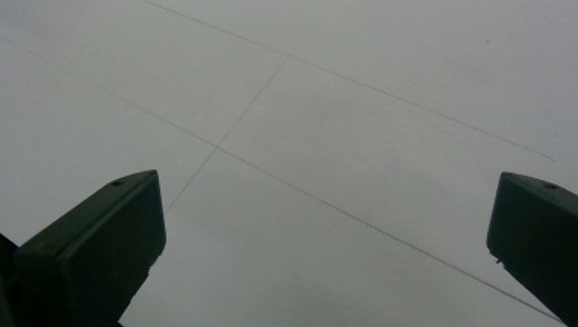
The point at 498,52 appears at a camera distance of 242 mm.
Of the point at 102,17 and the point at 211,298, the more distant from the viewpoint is the point at 102,17.
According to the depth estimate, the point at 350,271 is 175 mm from the camera.
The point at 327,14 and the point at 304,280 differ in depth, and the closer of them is the point at 304,280.
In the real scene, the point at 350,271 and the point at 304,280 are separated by 25 mm, point to point.
